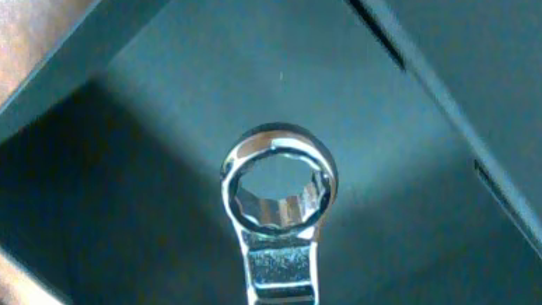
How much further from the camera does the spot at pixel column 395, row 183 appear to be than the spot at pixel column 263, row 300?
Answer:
6.1in
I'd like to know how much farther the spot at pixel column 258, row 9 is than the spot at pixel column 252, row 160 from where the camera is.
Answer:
5.4in
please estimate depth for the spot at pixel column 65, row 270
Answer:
8.4in
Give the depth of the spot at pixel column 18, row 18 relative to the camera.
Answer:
9.4in
